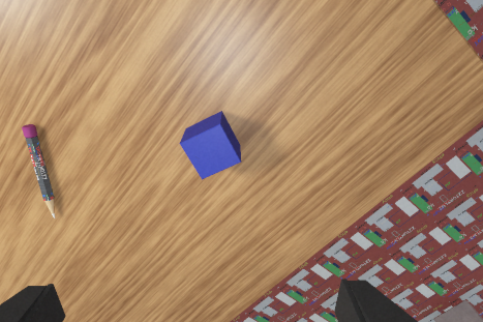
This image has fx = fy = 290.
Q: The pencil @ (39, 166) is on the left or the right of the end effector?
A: left
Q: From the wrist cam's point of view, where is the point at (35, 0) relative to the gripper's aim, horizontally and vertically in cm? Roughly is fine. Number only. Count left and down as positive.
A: 13, -9
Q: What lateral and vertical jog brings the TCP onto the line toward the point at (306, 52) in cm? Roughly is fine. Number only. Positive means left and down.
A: -7, -6
